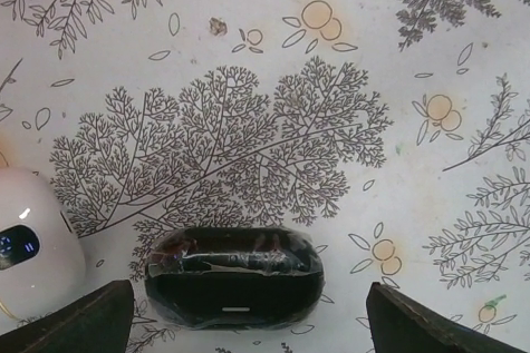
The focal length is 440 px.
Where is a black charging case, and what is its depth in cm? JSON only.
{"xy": [234, 280], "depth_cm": 15.4}
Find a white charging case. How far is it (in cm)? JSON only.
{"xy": [3, 242], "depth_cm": 14.7}
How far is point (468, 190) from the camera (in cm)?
18.1
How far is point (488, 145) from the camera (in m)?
0.178
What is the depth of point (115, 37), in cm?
15.7
